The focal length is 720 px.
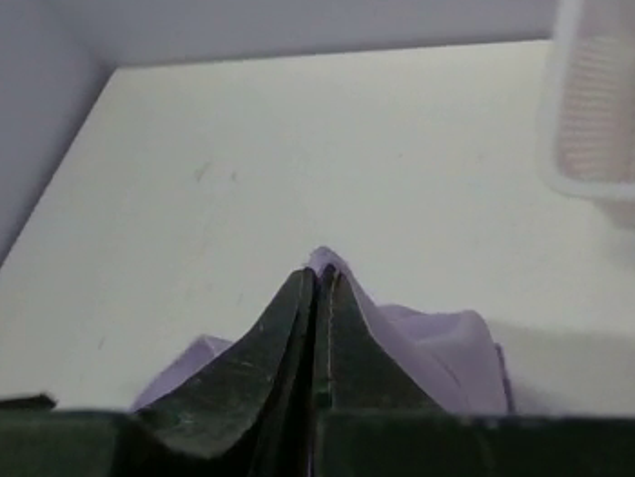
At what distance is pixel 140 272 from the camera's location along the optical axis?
0.788 m

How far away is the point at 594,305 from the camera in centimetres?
54.6

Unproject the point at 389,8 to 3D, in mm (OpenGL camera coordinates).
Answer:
(77, 247, -750)

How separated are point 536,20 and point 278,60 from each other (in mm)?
322

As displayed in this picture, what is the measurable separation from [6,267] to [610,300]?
70.8 centimetres

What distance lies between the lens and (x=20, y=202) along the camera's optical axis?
930 millimetres

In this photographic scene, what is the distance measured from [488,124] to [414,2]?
0.158 meters

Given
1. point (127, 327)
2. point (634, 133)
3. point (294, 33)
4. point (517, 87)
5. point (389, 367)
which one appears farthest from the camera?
point (294, 33)

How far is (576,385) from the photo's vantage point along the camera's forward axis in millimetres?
523

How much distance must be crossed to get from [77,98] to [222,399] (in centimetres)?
99.3

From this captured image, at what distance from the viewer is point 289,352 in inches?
3.99

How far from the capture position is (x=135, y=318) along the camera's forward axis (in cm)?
75.5

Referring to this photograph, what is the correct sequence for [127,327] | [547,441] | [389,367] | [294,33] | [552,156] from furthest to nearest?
[294,33] > [127,327] > [552,156] > [389,367] > [547,441]

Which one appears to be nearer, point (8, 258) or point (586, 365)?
point (586, 365)

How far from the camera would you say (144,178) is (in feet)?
2.858

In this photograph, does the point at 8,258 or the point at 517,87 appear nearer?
the point at 517,87

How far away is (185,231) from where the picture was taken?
0.791 meters

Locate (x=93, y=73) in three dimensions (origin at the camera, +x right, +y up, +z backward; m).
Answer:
(-0.319, 0.236, -1.018)

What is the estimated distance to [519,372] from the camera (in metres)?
0.546

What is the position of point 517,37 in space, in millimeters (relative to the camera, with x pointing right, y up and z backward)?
(209, 210, -724)

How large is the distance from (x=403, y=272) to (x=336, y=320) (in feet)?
1.736

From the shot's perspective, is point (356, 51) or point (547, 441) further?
point (356, 51)

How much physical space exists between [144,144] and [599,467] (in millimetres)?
915
